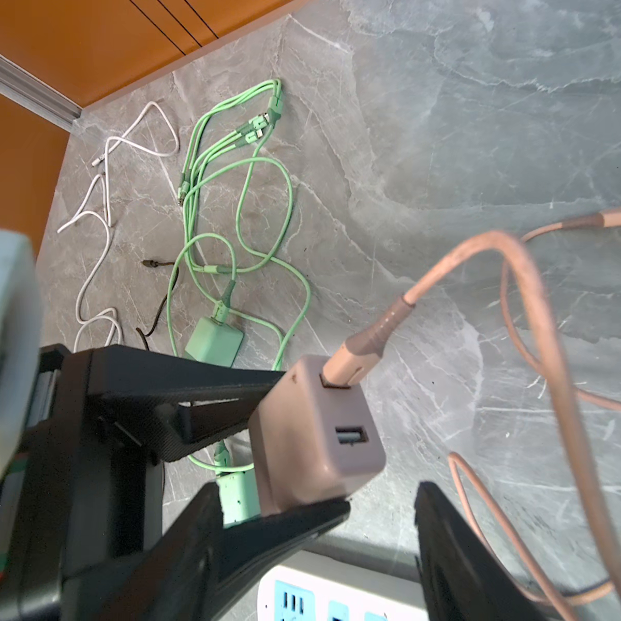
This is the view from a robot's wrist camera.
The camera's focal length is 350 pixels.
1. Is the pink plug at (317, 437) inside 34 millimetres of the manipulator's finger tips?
yes
